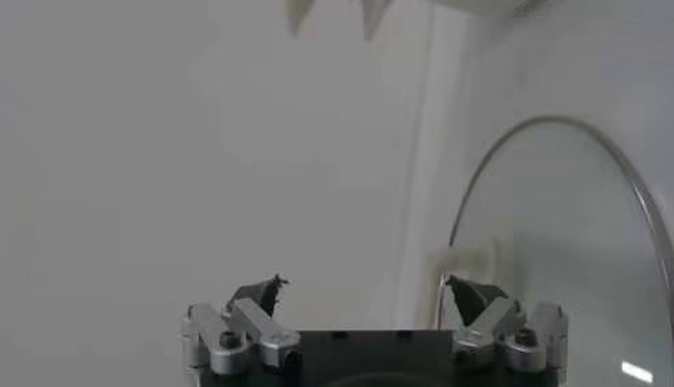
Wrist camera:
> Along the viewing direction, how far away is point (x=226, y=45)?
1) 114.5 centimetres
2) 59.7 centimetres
2
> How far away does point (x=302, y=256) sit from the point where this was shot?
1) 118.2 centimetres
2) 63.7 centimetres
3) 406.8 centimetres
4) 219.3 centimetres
2
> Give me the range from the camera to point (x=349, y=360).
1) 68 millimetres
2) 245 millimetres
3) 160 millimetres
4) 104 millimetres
3
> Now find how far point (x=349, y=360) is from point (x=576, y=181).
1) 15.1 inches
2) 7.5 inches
2
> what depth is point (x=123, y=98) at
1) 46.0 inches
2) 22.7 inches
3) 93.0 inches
2
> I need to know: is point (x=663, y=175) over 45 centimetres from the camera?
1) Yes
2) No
2
